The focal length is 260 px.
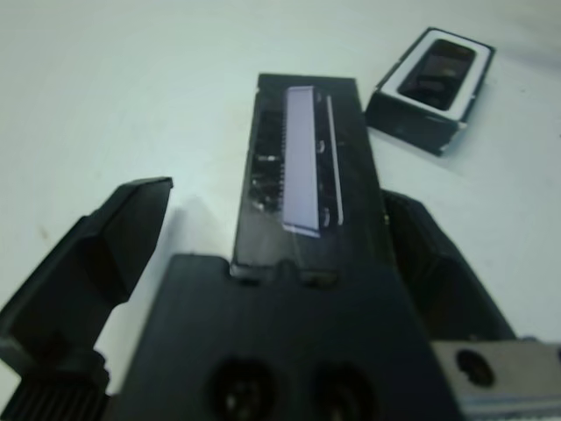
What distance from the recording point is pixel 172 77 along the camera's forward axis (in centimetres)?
18.8

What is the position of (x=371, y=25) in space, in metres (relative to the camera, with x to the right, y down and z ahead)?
(0.096, -0.172, 0.236)

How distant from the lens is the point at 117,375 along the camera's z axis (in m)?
0.088

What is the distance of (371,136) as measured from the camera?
15.5 cm

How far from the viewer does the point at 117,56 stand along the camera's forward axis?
20.3 centimetres

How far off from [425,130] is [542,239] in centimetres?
7.6

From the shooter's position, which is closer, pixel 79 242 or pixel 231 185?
pixel 79 242

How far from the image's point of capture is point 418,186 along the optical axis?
13.6 centimetres

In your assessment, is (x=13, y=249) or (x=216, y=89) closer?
(x=13, y=249)

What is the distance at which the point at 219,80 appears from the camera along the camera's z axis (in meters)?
0.186

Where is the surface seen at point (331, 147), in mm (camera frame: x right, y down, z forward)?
(28, -28, 114)

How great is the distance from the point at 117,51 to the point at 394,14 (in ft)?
0.850

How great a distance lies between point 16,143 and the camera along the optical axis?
15.1 cm

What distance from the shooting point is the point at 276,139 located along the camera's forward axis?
4.57 inches

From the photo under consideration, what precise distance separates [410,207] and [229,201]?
79 mm

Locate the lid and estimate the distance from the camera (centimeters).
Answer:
(308, 167), 10.7 centimeters

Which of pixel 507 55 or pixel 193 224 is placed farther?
pixel 507 55

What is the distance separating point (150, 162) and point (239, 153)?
1.95 inches
